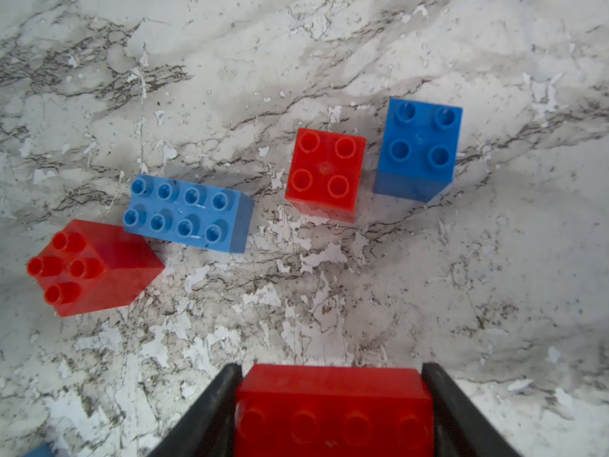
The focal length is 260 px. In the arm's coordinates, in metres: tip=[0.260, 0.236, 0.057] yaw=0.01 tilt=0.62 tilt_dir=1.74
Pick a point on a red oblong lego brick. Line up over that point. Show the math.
Red oblong lego brick: pixel (333, 409)
Where the gripper would land: (326, 382)
Gap right in the picture ~ 0.005 m
Gap up in the picture ~ 0.005 m, ignoring height (the point only appears below the landing spot because of the viewpoint)
Picture right, in the arm's axes = (cos(yaw), sin(yaw)) = (cos(0.01), sin(0.01)) = (1.000, 0.010)
Picture up, in the arm's axes = (-sin(yaw), cos(yaw)) = (-0.010, 1.000)
Move = gap right * picture right + gap up * picture up = 0.005 * (1.000, 0.010) + 0.005 * (-0.010, 1.000) = (0.005, 0.005) m
New position = tip + move = (0.260, 0.236) + (0.005, 0.005) = (0.265, 0.241) m
Length of the move = sqrt(0.005**2 + 0.005**2) = 0.007 m
Lined up before moving (within 0.02 m)? 0.007 < 0.02, so yes
